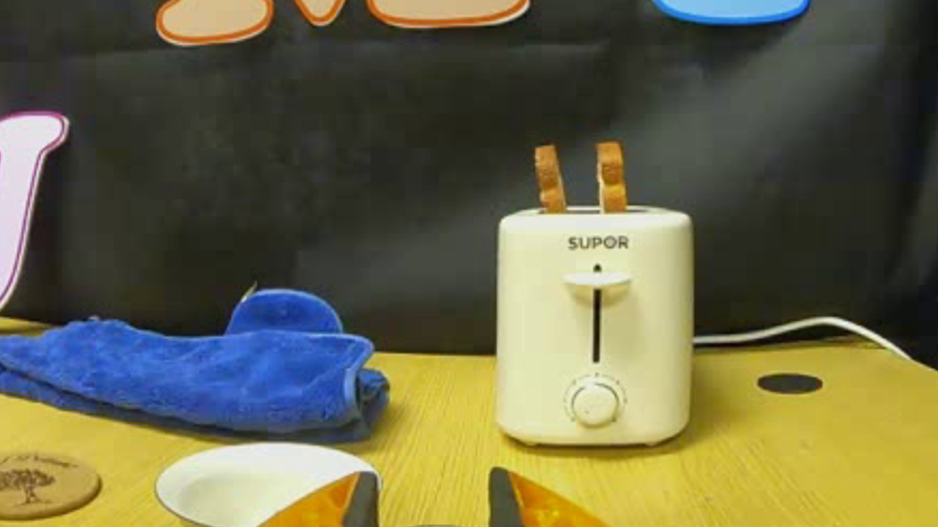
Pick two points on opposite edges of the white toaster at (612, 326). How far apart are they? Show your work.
Physical span ≈ 12.8 cm
Edges: (497, 326), (692, 326)
Span in the image = 692 - 497 = 195 px
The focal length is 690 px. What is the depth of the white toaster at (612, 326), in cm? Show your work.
Distance = focal length * physical span / span in the image = 690 * 12.8 / 195 = 45.3 cm
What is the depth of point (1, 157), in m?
0.721
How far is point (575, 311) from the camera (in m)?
0.420
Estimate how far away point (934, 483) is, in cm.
28.0
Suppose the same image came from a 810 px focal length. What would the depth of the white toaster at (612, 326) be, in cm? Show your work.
Distance = focal length * physical span / span in the image = 810 * 12.8 / 195 = 53.2 cm
